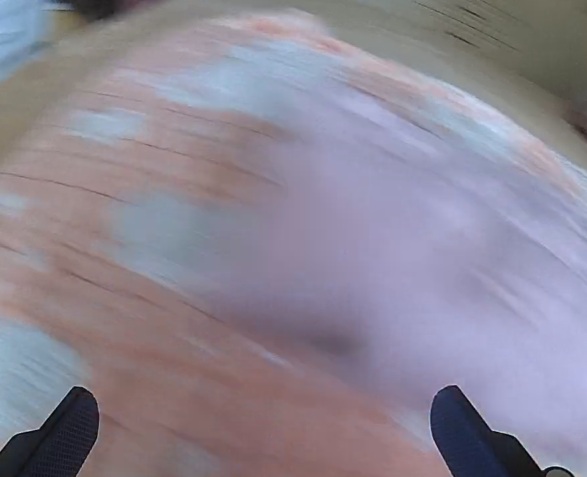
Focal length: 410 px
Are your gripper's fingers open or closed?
They are open, with a wide gap between them.
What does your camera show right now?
It shows a motion-blurred view of a pale pinkish-purple, fabric-like item lying on an orange and whitish patterned surface, with two dark gripper fingertips at the bottom.
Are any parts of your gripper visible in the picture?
Yes, at the bottom edge.
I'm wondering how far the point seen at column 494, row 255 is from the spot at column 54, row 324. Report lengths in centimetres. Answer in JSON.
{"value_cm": 34.2}
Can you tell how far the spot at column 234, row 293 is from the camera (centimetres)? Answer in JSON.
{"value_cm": 25.2}
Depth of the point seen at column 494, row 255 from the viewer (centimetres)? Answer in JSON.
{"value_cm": 33.5}
